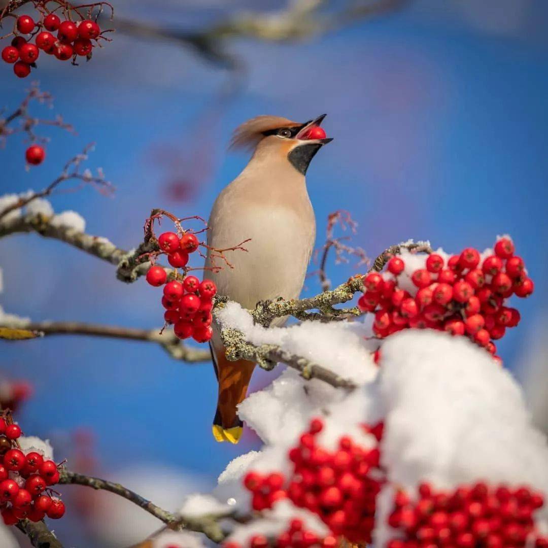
Tell me the width of the bird @ (268, 232) in the real world. Answer in cm. Digits only. 5.5
